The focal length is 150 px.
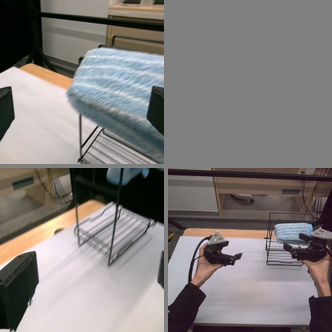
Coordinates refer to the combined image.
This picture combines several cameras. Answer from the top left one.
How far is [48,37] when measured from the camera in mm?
1929

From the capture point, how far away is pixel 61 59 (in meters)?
1.978

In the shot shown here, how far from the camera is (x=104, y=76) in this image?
0.165 m

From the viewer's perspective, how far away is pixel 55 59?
201.3 centimetres

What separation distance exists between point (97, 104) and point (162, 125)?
7.4cm

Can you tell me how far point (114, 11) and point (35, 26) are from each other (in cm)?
81.0

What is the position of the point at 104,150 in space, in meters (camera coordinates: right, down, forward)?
(0.054, 0.166, 0.365)

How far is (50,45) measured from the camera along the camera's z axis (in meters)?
1.974

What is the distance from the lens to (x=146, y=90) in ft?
0.480

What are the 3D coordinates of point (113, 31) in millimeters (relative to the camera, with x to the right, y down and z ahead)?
(291, -483, 1444)

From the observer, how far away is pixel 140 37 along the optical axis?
1.339 meters

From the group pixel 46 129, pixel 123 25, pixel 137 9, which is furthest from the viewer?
pixel 137 9

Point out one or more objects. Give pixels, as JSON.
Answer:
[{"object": "towel", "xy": [147, 92]}]

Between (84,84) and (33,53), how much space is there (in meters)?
1.660

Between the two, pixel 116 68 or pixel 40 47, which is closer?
pixel 116 68

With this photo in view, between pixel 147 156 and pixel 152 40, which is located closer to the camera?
pixel 147 156

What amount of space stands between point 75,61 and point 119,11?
785 mm

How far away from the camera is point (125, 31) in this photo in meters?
1.380
